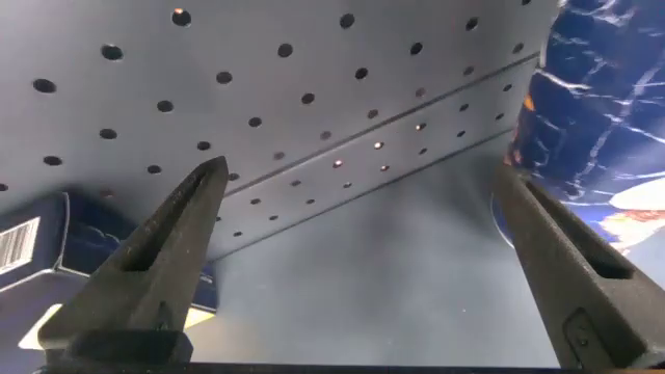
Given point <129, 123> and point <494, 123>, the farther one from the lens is point <494, 123>.
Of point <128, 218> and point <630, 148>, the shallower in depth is point <630, 148>.
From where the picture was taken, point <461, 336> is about 16.4 cm away.
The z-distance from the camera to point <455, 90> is 17.0 cm.
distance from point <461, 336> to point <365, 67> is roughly 13.3 cm
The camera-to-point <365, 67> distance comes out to 14.3 cm.
